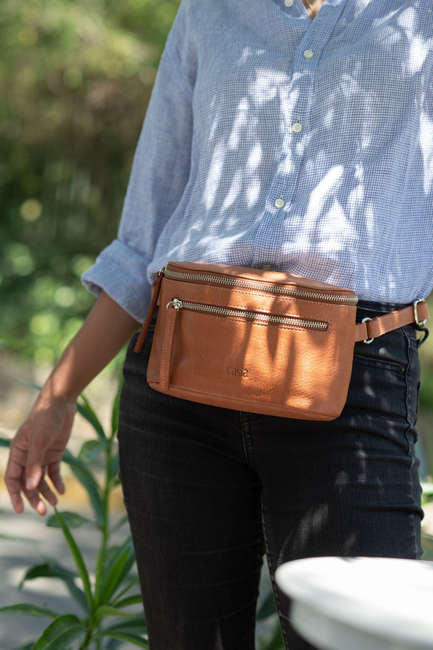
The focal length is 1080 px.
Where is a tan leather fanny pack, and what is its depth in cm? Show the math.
Position in the image: (259, 340)
Endpoints: (142, 329), (420, 324)
Size in pixels = √((420 - 142)² + (329 - 324)²) = 278 px
Actual size ≈ 32.0 cm
Distance = focal length × actual size / size in pixels = 1080 × 32.0 / 278 = 124.3 cm
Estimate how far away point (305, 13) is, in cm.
136.3
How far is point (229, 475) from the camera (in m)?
1.304
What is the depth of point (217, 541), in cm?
132.5
